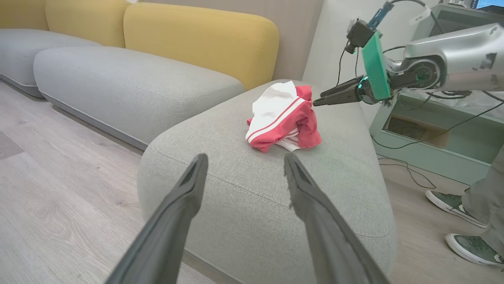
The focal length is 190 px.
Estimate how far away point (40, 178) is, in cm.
67.8
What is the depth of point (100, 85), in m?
0.816
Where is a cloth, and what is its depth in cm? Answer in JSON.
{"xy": [282, 123], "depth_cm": 39.2}
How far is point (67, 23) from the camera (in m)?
1.619
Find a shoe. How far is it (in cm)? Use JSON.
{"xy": [447, 201], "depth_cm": 88.1}
